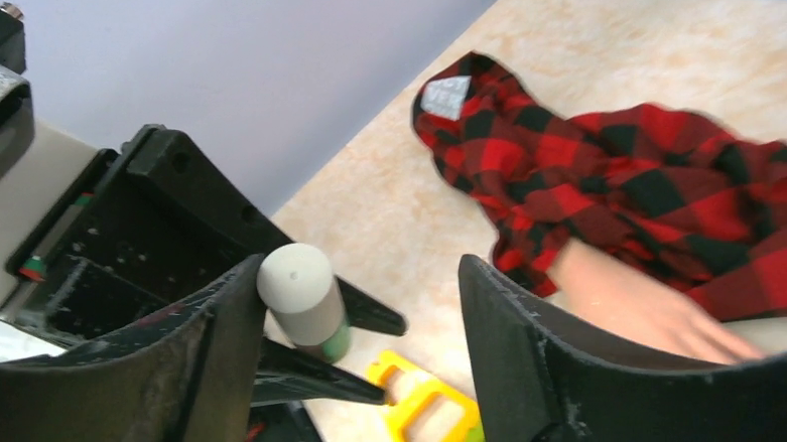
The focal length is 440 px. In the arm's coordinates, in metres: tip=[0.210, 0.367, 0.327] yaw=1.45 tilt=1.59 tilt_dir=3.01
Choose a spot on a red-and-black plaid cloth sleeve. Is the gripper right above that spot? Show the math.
Red-and-black plaid cloth sleeve: pixel (633, 179)
Spot straight below the gripper: below the image
Gap right in the image ≈ 0.137 m
Gap up in the image ≈ 0.172 m
Image right, in the arm's axes = (cos(yaw), sin(yaw)) = (cos(1.45), sin(1.45)) = (0.121, 0.993)
Image up, in the arm's axes = (-sin(yaw), cos(yaw)) = (-0.993, 0.121)
Move = gap right × image right + gap up × image up = 0.137 × (0.121, 0.993) + 0.172 × (-0.993, 0.121) = (-0.154, 0.157) m
New position = tip + move = (0.210, 0.367) + (-0.154, 0.157) = (0.056, 0.524) m
Distance to move = √((-0.154)² + 0.157²) = 0.220 m
Lined up (within 0.02 m)? 0.220 ≥ 0.02, so no
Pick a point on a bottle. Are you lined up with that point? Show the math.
Bottle: pixel (297, 283)
Spot straight below the gripper: below the image
Gap right in the image ≈ -0.012 m
Gap up in the image ≈ -0.017 m, ignoring height (the point only appears above the landing spot because of the viewpoint)
Image right, in the arm's axes = (cos(yaw), sin(yaw)) = (cos(1.45), sin(1.45)) = (0.121, 0.993)
Image up, in the arm's axes = (-sin(yaw), cos(yaw)) = (-0.993, 0.121)
Move = gap right × image right + gap up × image up = -0.012 × (0.121, 0.993) + (-0.017) × (-0.993, 0.121) = (0.015, -0.014) m
New position = tip + move = (0.210, 0.367) + (0.015, -0.014) = (0.225, 0.353) m
Distance to move = √(0.015² + (-0.014)²) = 0.021 m
Lined up (within 0.02 m)? 0.021 ≥ 0.02, so no
